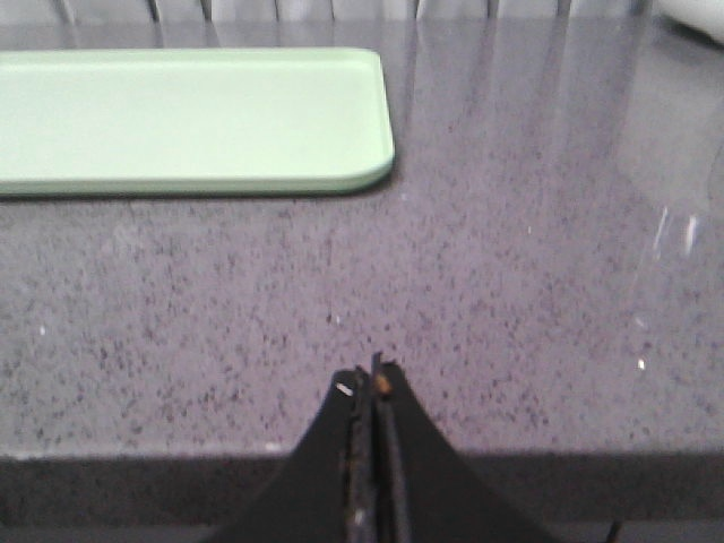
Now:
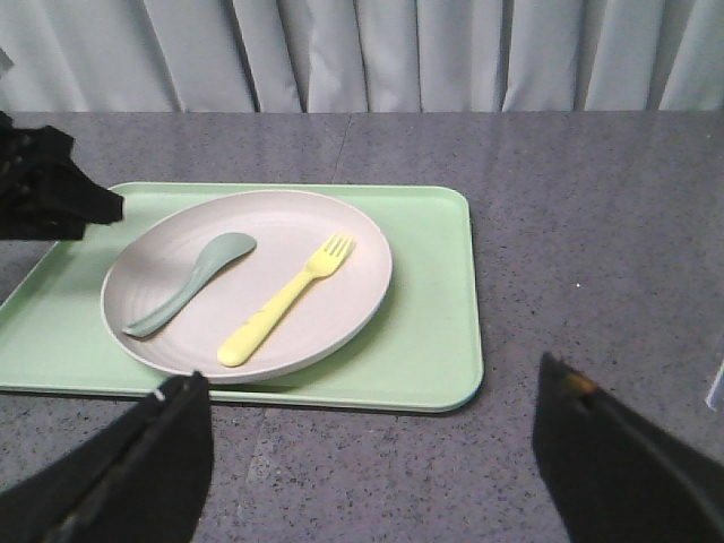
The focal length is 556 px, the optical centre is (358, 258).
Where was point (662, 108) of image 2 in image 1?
[572, 13]
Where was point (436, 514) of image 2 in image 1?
[338, 266]
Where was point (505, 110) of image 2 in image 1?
[419, 17]
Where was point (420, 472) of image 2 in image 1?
[322, 238]
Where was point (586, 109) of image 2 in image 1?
[499, 16]
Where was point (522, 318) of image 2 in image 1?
[438, 132]
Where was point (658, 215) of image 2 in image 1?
[575, 70]
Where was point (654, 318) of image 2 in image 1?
[577, 127]
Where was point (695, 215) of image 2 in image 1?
[610, 69]
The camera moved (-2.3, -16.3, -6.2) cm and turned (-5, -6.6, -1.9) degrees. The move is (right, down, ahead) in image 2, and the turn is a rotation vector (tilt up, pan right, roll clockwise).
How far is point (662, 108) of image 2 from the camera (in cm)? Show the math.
Same point in image 1: (572, 13)
Lens distortion: small
Corrected for the turn = (572, 13) rotated by (5, 6.6, 1.9) degrees = (671, -54)
Shift in y = -54 − 108 = -162 px
Pixels from centre = -54 − 258 = -312 px
Depth = (focal length × move down − pixels from centre × move ahead) / shift = (556 × (-16.3) − (-312) × (-6.2)) / (-162) = (-9062.8 − 1934.4) / (-162) = -10997.2 / (-162) = 67.9 cm
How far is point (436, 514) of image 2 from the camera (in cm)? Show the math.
Same point in image 1: (338, 266)
Lens distortion: small
Corrected for the turn = (338, 266) rotated by (5, 6.6, 1.9) degrees = (403, 218)
Shift in y = 218 − 514 = -296 px
Pixels from centre = 218 − 258 = -40 px
Depth = (focal length × move down − pixels from centre × move ahead) / shift = (556 × (-16.3) − (-40) × (-6.2)) / (-296) = (-9062.8 − 248) / (-296) = -9310.8 / (-296) = 31.5 cm
